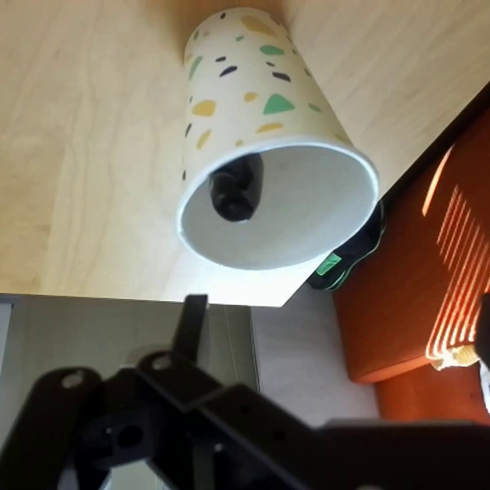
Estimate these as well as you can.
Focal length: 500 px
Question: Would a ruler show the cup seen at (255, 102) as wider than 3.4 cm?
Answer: yes

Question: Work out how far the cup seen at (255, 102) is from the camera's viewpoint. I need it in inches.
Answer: 7.7 in or so.

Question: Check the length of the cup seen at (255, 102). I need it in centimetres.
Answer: Looks like 11.4 cm.

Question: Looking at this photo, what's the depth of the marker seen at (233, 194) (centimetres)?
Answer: Depth: 17.1 cm.

